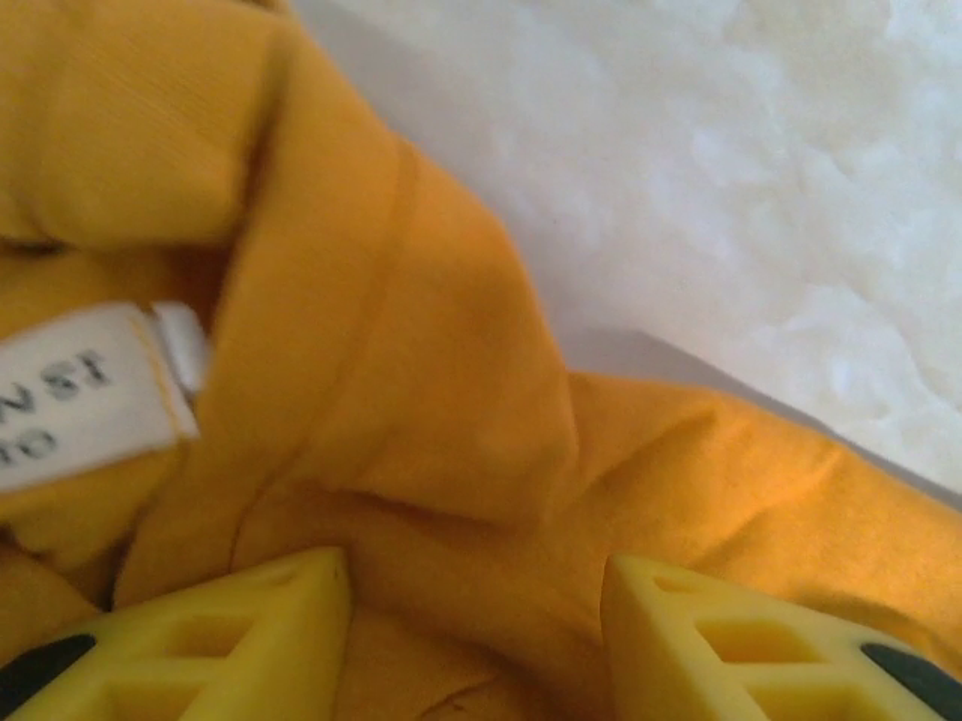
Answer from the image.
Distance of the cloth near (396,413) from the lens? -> 8.2 cm.
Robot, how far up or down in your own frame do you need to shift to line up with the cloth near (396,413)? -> Up by 3.0 cm.
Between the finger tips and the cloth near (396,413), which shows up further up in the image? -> The cloth near (396,413).
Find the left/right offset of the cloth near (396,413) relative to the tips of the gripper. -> Left by 1.1 cm.
